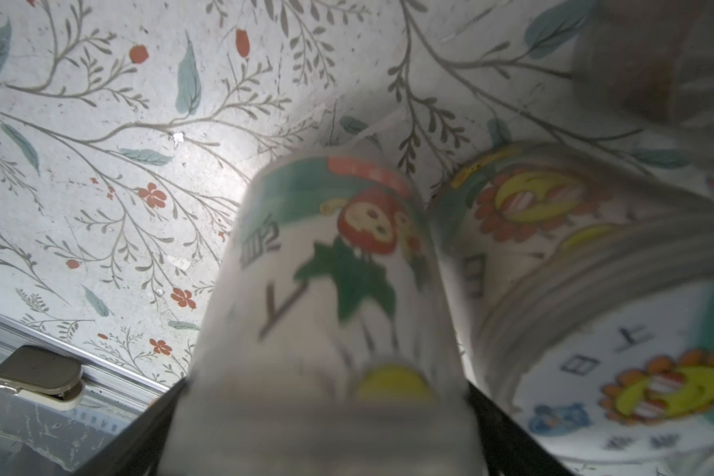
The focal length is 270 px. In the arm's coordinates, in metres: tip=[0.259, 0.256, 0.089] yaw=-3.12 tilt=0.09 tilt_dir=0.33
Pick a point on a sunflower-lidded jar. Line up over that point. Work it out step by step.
Sunflower-lidded jar: at (586, 262)
Spot straight below the gripper: (341, 260)
Error right in the picture ≈ 0.065 m
Error up in the picture ≈ 0.053 m
Picture right, in the arm's axes = (cos(yaw), sin(yaw)) = (cos(-3.12), sin(-3.12)) = (-1.000, -0.022)
Picture up, in the arm's axes = (-sin(yaw), cos(yaw)) = (0.022, -1.000)
Move = error right * picture right + error up * picture up = 0.065 * (-1.000, -0.022) + 0.053 * (0.022, -1.000) = (-0.064, -0.054) m
Goal = tip + move = (0.259, 0.256) + (-0.064, -0.054) = (0.195, 0.202) m
Distance to move = sqrt((-0.064)^2 + (-0.054)^2) = 0.084 m
Lined up already (within 0.02 m)? 0.084 >= 0.02, so no
